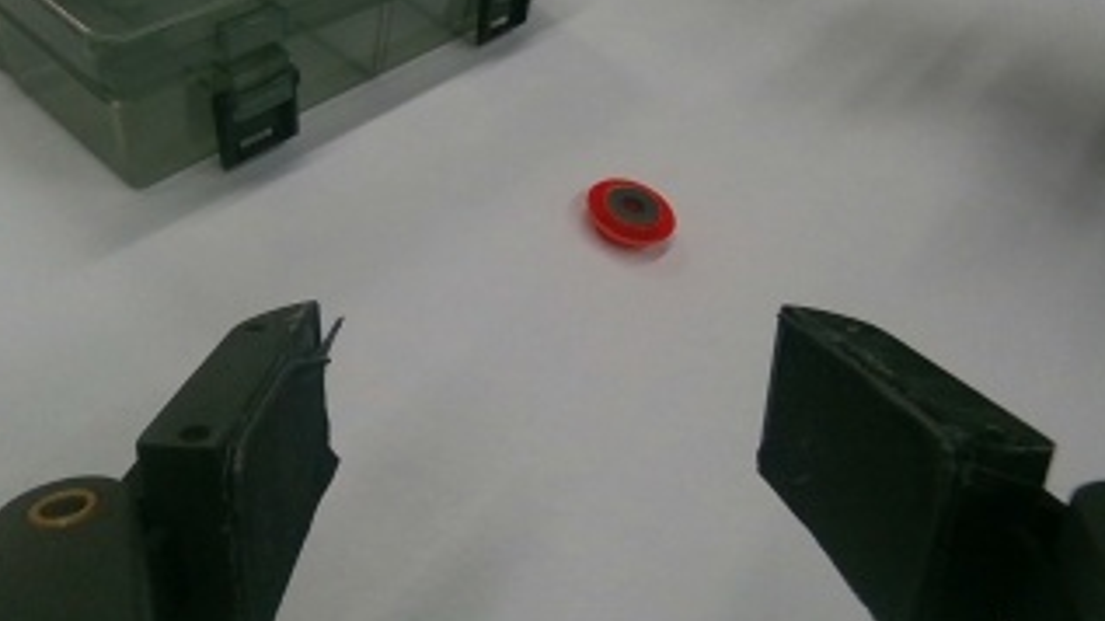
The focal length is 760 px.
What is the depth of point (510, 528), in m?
0.175
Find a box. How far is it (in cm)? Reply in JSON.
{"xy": [176, 36], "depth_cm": 18.6}
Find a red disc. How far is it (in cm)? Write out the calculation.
Pixel: (632, 214)
Endpoints: (590, 212), (671, 212)
Span in pixels = 671 - 590 = 81 px
Actual span ≈ 2.7 cm
Distance = focal length · actual span / span in pixels = 760 · 2.7 / 81 = 25.3 cm
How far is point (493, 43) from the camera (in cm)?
29.5
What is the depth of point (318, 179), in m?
0.231
